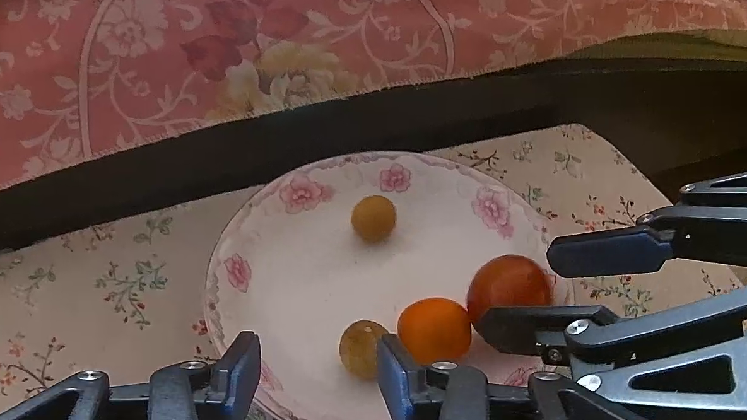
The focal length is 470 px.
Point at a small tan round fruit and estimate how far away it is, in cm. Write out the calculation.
Pixel: (373, 217)
Edges: (357, 234), (390, 201)
Span in the image = sqrt((390 - 357)^2 + (234 - 201)^2) = 47 px
Physical span: about 2.6 cm
Depth = focal length * physical span / span in the image = 470 * 2.6 / 47 = 26.0 cm
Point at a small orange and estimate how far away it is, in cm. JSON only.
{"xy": [433, 328], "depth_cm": 19.9}
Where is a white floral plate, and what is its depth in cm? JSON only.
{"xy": [292, 275], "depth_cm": 25.4}
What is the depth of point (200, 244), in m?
0.286
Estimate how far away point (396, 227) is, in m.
0.273
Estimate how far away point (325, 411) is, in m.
0.189
